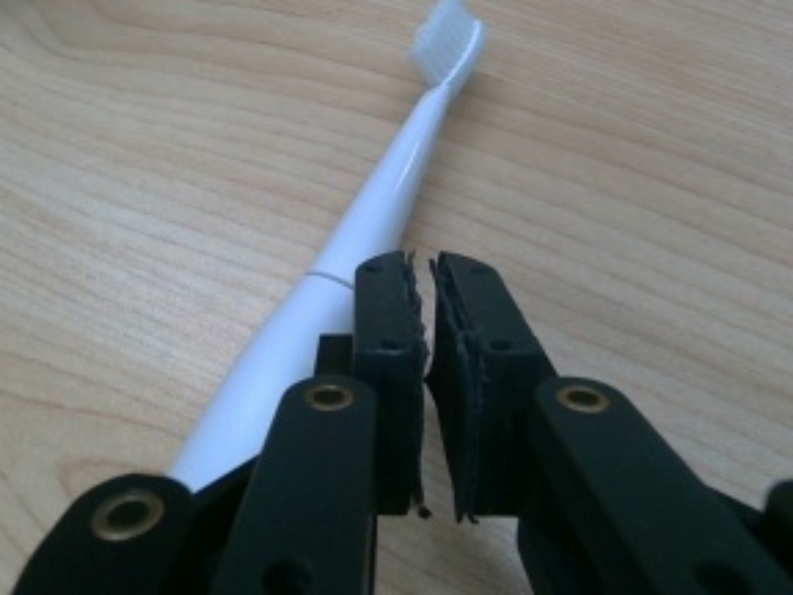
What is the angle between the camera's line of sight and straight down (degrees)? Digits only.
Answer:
24
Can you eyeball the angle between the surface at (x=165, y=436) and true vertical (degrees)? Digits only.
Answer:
90
